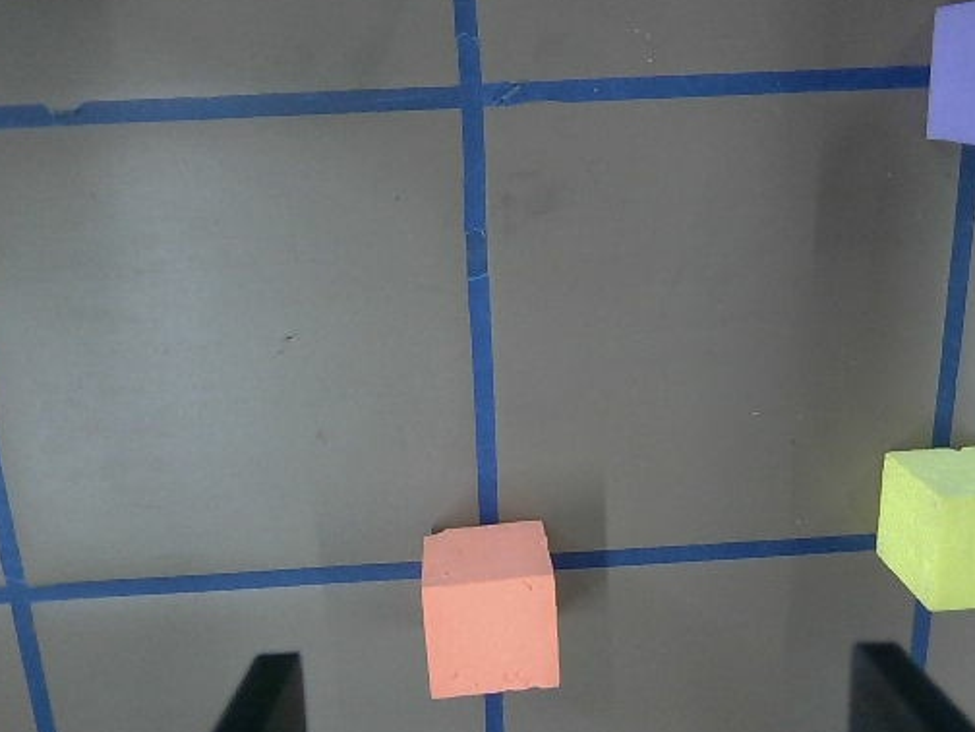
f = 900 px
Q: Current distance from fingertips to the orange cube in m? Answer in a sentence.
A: From the fingertips, the distance to the orange cube comes to 0.255 m.
